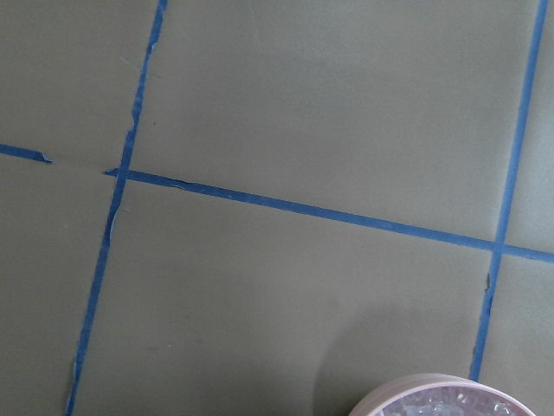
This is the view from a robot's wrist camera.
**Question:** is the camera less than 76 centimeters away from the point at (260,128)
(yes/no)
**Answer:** yes

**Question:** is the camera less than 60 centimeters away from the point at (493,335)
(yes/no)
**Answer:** yes

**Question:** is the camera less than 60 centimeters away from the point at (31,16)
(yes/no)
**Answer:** yes

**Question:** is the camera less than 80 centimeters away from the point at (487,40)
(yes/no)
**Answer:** yes

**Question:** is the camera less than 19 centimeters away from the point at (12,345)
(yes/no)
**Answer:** no

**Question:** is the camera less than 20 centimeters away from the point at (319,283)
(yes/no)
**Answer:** no

